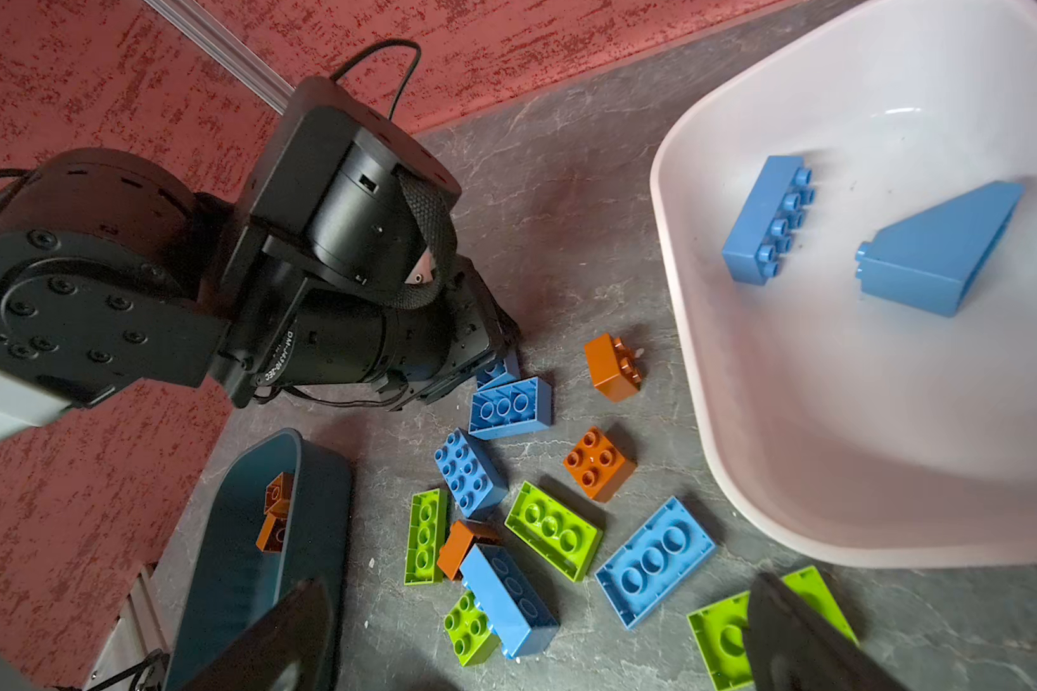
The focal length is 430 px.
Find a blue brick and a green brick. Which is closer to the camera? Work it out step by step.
Blue brick: at (671, 546), depth ≈ 23.4 cm
Green brick: at (552, 530), depth ≈ 27.8 cm
Compare the depths: 23.4 < 27.8
Closer to the camera: blue brick
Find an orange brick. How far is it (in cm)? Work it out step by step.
Pixel: (595, 463)
Edges: (575, 445), (619, 486)
Size in the image = √((619 − 575)² + (486 − 445)²) = 60 px
True size ≈ 3.6 cm
Distance = focal length × true size ÷ size in the image = 430 × 3.6 ÷ 60 = 25.8 cm
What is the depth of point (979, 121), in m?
0.21
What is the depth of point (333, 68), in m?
0.63
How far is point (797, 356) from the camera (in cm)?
23.6
